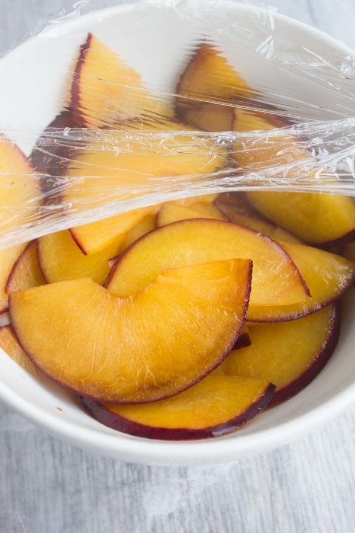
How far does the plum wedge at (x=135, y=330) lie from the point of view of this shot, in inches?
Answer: 7 in
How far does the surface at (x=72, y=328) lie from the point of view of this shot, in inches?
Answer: 7 in
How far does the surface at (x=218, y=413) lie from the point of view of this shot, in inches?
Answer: 7 in
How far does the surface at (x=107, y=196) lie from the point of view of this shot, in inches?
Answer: 8 in
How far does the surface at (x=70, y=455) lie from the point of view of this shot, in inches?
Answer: 9 in
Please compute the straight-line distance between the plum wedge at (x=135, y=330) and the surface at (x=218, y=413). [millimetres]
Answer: 28 mm
